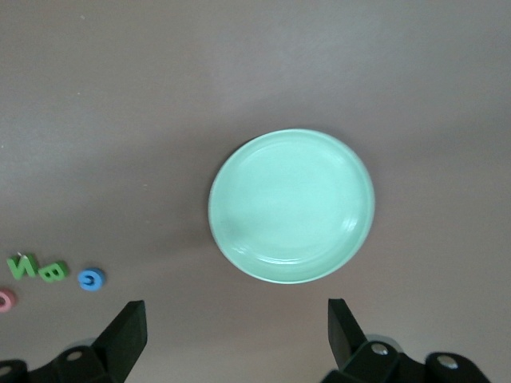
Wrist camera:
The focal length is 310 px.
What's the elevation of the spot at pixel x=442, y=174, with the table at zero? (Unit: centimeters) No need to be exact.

0

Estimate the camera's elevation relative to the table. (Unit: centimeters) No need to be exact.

38

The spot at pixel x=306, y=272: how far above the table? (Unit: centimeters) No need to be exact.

2

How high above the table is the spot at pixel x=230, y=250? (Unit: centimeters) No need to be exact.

2

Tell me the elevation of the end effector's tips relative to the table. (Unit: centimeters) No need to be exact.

24

